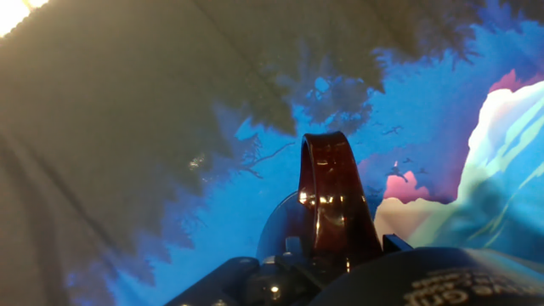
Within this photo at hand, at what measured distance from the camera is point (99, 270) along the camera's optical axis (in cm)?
36.1

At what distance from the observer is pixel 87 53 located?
1.240 feet

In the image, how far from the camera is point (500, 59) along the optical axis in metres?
0.388

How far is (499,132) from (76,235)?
1.381ft

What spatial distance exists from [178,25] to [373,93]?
8.07 inches

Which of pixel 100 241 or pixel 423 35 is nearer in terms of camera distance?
pixel 100 241

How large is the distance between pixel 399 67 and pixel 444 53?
4.7 cm

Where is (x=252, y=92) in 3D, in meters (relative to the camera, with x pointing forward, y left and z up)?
(0.380, 0.024, 0.062)

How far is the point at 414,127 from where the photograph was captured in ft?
1.249

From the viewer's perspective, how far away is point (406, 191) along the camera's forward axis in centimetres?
37.6

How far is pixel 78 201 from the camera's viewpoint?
0.366 meters

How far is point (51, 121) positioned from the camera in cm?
37.1

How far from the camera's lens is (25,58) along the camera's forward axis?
376mm

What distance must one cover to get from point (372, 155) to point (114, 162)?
0.822ft

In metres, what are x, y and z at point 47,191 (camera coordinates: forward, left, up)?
(0.366, 0.218, -0.035)

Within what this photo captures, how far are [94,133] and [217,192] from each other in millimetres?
131

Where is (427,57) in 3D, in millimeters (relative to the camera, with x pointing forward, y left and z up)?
(386, -150, 97)

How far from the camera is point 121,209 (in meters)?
0.368

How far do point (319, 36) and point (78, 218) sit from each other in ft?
0.955

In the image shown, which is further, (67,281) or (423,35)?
(423,35)
